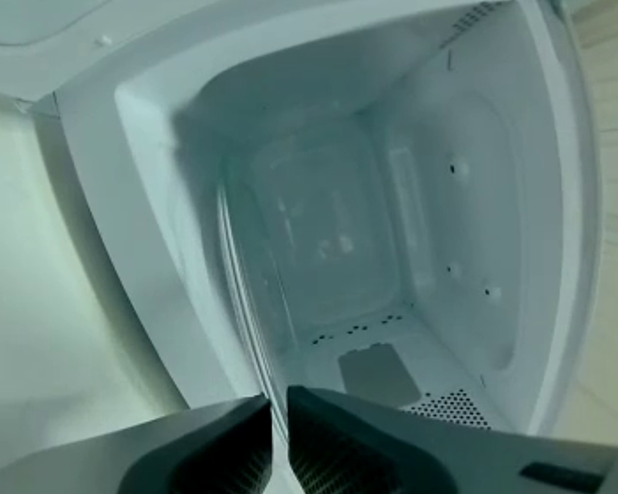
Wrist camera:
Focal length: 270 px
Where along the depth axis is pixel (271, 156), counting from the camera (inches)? 13.1 inches.
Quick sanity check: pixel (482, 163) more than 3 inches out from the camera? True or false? True.
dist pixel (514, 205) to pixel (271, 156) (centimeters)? 26.9 centimeters.
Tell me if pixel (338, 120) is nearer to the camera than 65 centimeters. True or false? True.
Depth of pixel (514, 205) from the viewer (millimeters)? 149 millimeters.
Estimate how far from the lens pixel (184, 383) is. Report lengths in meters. 0.100 meters.
